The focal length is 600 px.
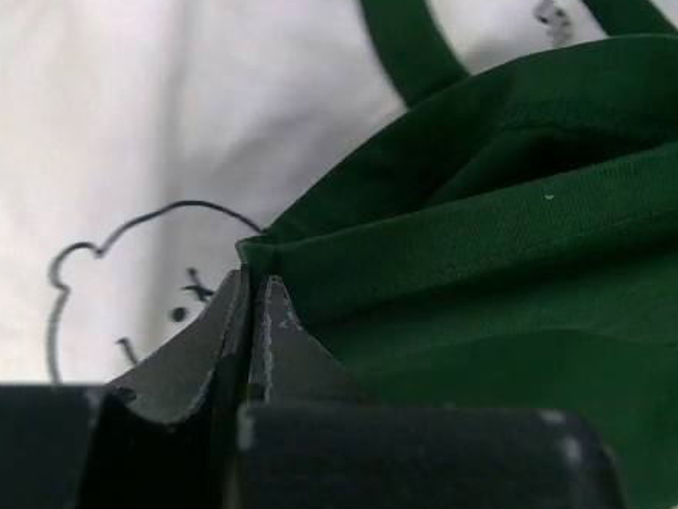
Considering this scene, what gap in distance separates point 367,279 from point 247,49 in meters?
0.091

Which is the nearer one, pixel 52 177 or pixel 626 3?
pixel 52 177

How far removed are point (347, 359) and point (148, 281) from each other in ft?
0.242

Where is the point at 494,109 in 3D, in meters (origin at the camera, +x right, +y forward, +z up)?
(0.047, 0.185, 0.044)

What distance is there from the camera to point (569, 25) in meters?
0.231

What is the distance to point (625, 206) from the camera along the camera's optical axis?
0.146 m

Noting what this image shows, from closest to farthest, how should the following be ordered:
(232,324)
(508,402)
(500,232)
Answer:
(232,324), (500,232), (508,402)

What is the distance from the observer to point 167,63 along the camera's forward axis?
184mm

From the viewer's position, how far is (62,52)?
173 mm

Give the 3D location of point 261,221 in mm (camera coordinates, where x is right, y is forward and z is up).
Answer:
(-26, 203, 11)

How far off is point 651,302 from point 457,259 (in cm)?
5.9

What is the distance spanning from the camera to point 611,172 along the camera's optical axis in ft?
0.474

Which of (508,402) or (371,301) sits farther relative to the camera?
(508,402)

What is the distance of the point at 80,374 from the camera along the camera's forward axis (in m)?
0.190

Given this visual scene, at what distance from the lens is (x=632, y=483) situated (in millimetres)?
265

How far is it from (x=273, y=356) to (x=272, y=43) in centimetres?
13.4

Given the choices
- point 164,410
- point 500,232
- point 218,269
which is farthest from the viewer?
point 218,269

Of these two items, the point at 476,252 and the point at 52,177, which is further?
the point at 52,177

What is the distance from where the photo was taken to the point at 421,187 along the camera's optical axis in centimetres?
20.1

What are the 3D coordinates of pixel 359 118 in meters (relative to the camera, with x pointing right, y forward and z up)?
(0.007, 0.209, 0.047)

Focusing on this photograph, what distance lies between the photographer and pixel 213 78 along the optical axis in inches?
7.46

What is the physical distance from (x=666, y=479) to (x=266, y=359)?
24.0 cm

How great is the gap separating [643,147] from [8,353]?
0.194m
